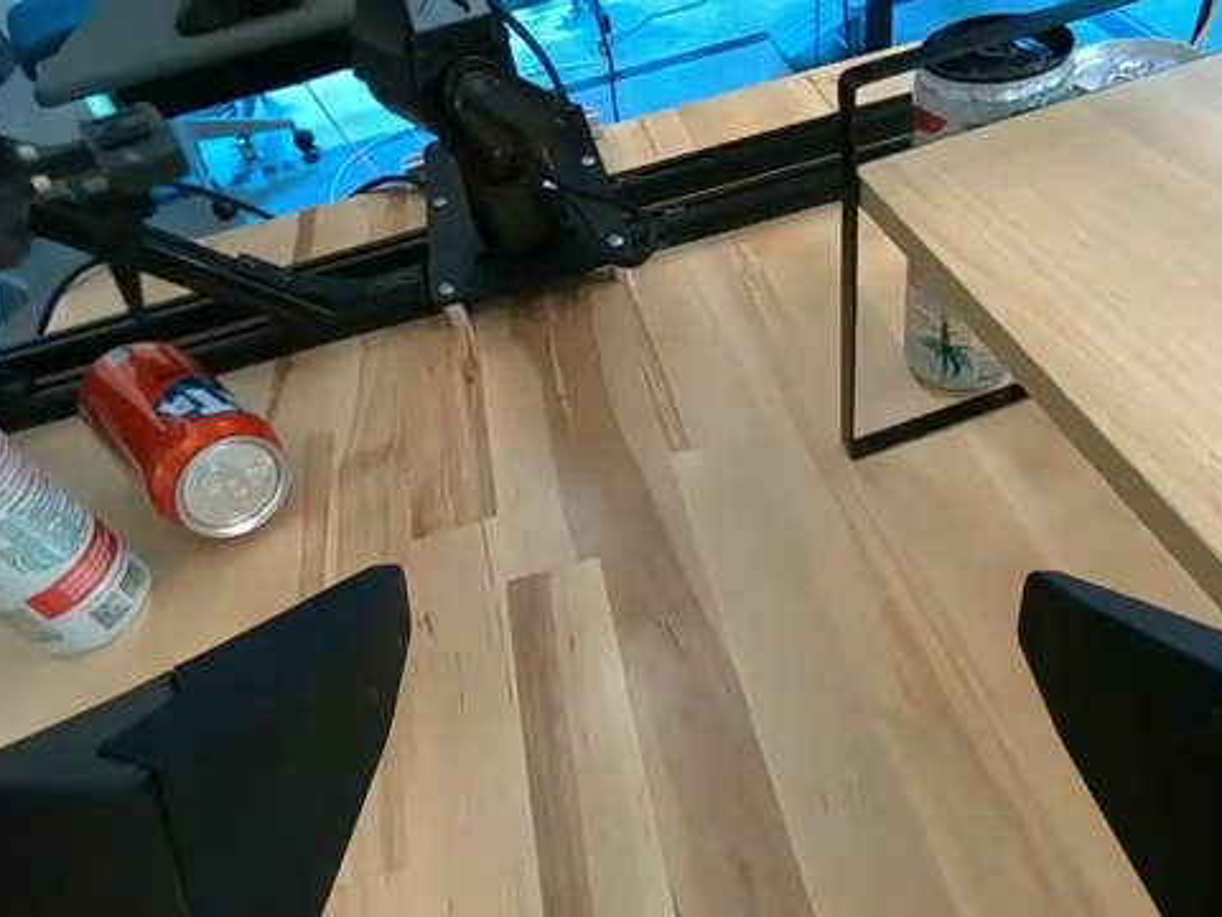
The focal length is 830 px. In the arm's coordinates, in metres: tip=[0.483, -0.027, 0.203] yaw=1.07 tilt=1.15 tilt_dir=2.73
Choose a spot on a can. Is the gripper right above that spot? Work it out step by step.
Can: at (192, 444)
Going straight down, the gripper lands: below the picture
Error right in the picture ≈ -0.259 m
Error up in the picture ≈ 0.211 m
Picture right, in the arm's axes = (cos(yaw), sin(yaw)) = (cos(1.07), sin(1.07)) = (0.480, 0.877)
Picture up, in the arm's axes = (-sin(yaw), cos(yaw)) = (-0.877, 0.480)
Move = error right * picture right + error up * picture up = -0.259 * (0.480, 0.877) + 0.211 * (-0.877, 0.480) = (-0.309, -0.126) m
Target = tip + move = (0.483, -0.027) + (-0.309, -0.126) = (0.174, -0.153) m
Distance to move = sqrt((-0.309)^2 + (-0.126)^2) = 0.334 m
Lined up (within 0.02 m)? 0.334 >= 0.02, so no
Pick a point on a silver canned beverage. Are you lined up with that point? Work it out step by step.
Silver canned beverage: at (1006, 77)
Going straight down, the gripper lands: below the picture
Error right in the picture ≈ 0.107 m
Error up in the picture ≈ 0.241 m
Picture right, in the arm's axes = (cos(yaw), sin(yaw)) = (cos(1.07), sin(1.07)) = (0.480, 0.877)
Picture up, in the arm's axes = (-sin(yaw), cos(yaw)) = (-0.877, 0.480)
Move = error right * picture right + error up * picture up = 0.107 * (0.480, 0.877) + 0.241 * (-0.877, 0.480) = (-0.160, 0.210) m
Target = tip + move = (0.483, -0.027) + (-0.160, 0.210) = (0.323, 0.183) m
Distance to move = sqrt((-0.160)^2 + 0.210^2) = 0.264 m
Lined up (within 0.02 m)? 0.264 >= 0.02, so no
